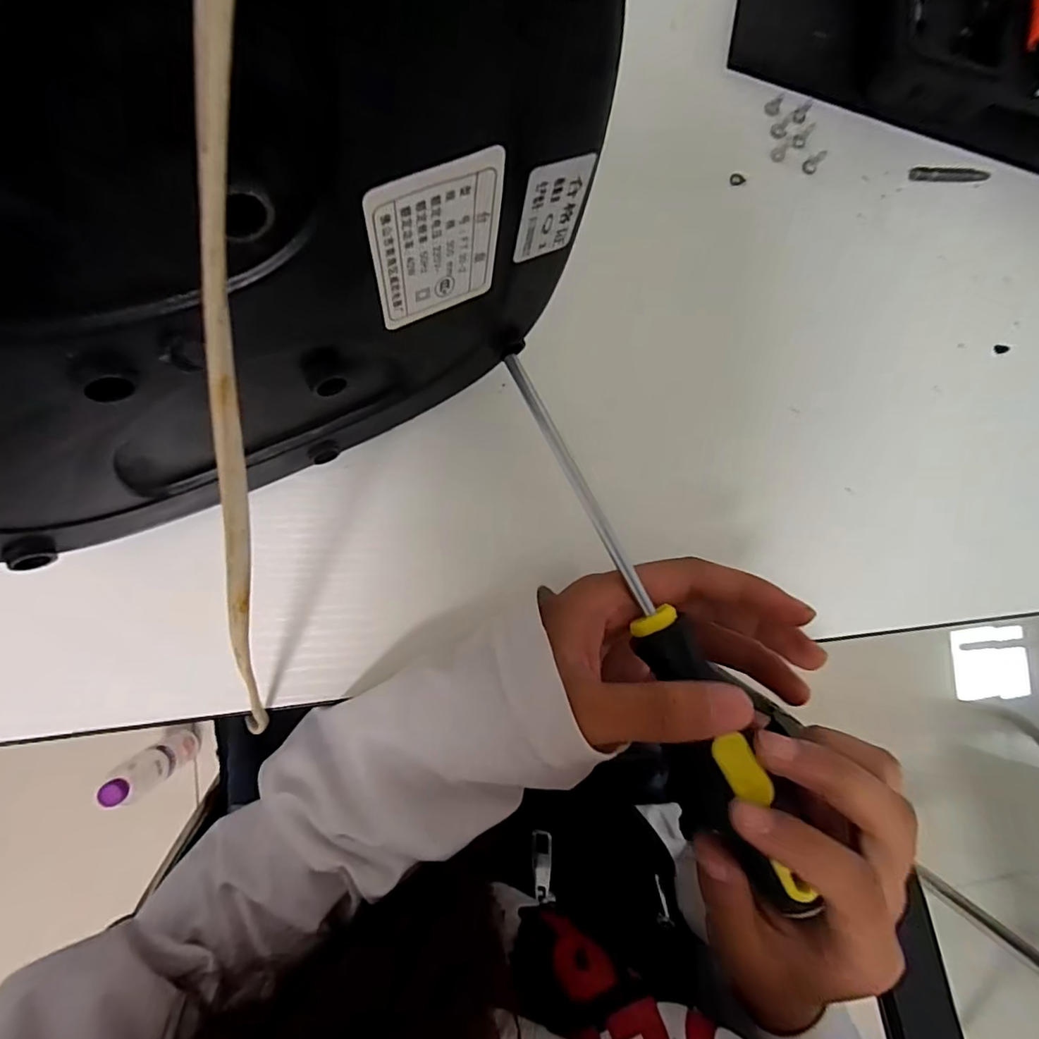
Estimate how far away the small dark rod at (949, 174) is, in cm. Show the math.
Edge pixels: (907, 174), (990, 176)
True span: about 4.5 cm
Span in pixels = sqrt((990 - 907)^2 + (176 - 174)^2) = 83 px
Focal length: about 530 px
Depth = focal length * true span / span in pixels = 530 * 4.5 / 83 = 28.7 cm
